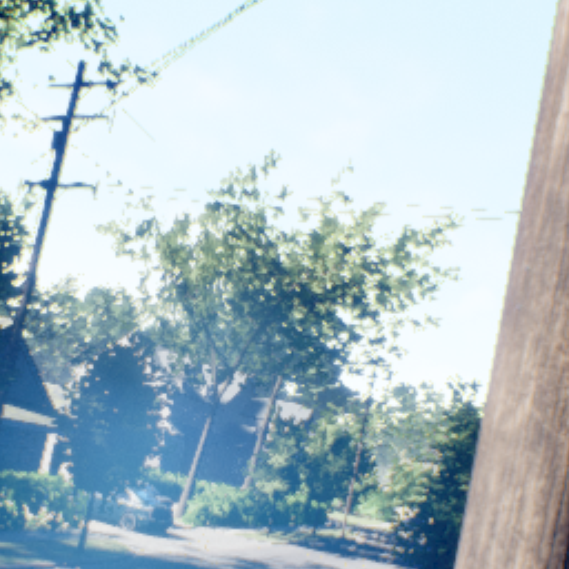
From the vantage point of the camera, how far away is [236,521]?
3634 centimetres

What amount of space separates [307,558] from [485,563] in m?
30.9

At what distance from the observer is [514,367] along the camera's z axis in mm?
1364

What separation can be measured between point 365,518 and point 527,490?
251ft

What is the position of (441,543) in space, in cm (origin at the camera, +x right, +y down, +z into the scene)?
(353, 601, 1614)

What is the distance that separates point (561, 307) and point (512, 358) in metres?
0.12

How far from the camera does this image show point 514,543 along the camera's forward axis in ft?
4.11

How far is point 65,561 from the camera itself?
1728 cm

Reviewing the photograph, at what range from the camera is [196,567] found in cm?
2131

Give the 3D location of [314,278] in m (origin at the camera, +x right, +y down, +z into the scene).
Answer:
(1.27, -0.01, 35.01)

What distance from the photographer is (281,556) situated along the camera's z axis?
2858cm

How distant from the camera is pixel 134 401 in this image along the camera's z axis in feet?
63.3

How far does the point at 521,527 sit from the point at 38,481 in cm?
2210

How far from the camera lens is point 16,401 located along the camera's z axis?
33.3 meters

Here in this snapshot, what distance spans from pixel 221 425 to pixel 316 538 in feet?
101

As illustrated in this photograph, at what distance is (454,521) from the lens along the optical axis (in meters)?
15.8

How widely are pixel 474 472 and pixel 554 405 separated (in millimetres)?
196

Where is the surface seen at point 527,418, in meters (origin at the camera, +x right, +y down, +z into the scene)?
(0.43, 0.25, 1.32)
